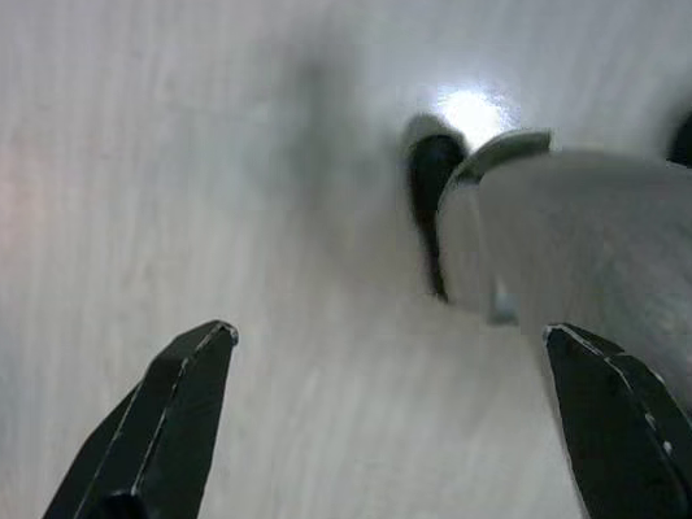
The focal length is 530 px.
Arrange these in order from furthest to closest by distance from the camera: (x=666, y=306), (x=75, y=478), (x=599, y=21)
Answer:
(x=599, y=21), (x=666, y=306), (x=75, y=478)

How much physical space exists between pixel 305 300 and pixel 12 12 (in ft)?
1.462

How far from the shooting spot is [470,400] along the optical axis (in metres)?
0.649

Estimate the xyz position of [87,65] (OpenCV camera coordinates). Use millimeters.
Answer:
(-282, -212, 585)

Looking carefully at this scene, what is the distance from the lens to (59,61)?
1.929 feet

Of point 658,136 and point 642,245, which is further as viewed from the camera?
point 658,136

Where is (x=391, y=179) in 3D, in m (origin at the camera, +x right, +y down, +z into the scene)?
(0.049, -0.088, 0.584)

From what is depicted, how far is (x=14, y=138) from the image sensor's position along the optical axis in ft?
1.979

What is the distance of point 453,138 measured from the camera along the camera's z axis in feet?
1.860

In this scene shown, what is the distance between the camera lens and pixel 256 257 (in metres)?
0.620

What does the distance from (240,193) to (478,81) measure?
285 mm

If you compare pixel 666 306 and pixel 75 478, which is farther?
pixel 666 306

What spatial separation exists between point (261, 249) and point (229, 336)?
0.514 metres

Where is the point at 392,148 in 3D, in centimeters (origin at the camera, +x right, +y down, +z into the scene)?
(5.0, -12.0, 57.6)

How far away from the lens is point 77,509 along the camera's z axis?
65mm

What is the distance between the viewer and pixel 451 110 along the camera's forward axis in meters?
0.562

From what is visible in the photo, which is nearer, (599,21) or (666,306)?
(666,306)

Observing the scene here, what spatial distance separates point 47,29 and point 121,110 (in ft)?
0.379

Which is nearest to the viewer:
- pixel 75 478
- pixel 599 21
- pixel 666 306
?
pixel 75 478

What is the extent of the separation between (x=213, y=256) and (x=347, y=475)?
334 millimetres

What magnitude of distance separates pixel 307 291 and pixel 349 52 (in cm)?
26.8

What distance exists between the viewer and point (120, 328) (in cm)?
64.9

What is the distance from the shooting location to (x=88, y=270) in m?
0.644
